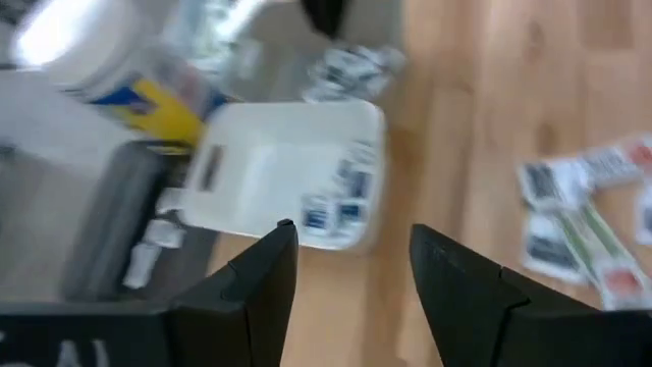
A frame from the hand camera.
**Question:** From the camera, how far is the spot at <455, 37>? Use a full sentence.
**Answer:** The z-distance from the camera to the spot at <455, 37> is 38.7 centimetres.

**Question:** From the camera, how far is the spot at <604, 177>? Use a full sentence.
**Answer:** The z-distance from the camera to the spot at <604, 177> is 28.2 centimetres.

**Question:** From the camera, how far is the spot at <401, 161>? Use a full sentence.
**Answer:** The z-distance from the camera to the spot at <401, 161> is 35.6 centimetres.

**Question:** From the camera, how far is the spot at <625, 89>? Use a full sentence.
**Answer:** The z-distance from the camera to the spot at <625, 89> is 30.2 centimetres.

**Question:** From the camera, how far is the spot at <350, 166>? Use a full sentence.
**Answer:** The z-distance from the camera to the spot at <350, 166> is 36.1 centimetres.

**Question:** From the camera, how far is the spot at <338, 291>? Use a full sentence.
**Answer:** The z-distance from the camera to the spot at <338, 291> is 33.2 centimetres.

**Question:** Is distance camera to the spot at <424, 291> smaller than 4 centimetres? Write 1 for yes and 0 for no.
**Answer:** 0

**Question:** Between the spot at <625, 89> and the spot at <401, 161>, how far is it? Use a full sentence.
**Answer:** A string stretched from the spot at <401, 161> to the spot at <625, 89> would measure 21.2 centimetres.

